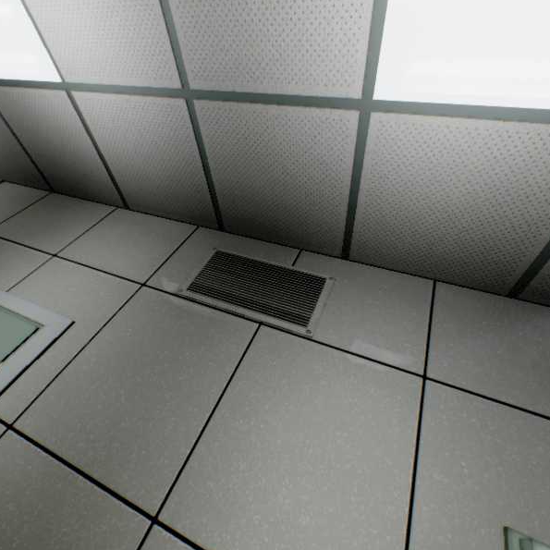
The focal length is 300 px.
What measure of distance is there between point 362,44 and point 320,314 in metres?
1.32

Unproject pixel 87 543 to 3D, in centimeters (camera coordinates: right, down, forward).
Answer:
(-73, 104, 114)

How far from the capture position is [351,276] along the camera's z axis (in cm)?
199

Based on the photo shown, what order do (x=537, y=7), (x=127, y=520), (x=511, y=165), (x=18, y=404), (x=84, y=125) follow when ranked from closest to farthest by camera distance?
1. (x=537, y=7)
2. (x=127, y=520)
3. (x=511, y=165)
4. (x=18, y=404)
5. (x=84, y=125)

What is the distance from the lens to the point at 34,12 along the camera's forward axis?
1721mm

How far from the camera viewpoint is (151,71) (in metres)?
1.68

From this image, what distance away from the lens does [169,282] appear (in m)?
2.08

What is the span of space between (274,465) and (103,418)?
0.88 meters

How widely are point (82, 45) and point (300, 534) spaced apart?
2.71 m

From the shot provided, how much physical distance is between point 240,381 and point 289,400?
0.27 meters

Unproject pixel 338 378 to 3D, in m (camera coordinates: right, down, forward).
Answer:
(0.33, 0.53, 1.52)

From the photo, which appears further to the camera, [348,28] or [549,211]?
[549,211]

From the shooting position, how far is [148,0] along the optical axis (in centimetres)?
143

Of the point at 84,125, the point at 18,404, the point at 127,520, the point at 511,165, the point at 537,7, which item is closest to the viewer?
the point at 537,7

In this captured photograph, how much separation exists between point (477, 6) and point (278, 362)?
1662 millimetres

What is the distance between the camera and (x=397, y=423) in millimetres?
1355

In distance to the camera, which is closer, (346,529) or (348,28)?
(346,529)

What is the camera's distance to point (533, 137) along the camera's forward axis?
1.21 metres

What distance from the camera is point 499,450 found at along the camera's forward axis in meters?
1.26

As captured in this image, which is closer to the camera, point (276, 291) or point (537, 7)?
point (537, 7)

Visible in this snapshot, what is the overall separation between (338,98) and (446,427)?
1599 mm

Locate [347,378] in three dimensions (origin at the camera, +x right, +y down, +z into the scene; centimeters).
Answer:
(37, 53, 152)

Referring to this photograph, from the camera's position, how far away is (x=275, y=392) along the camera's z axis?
1494 millimetres
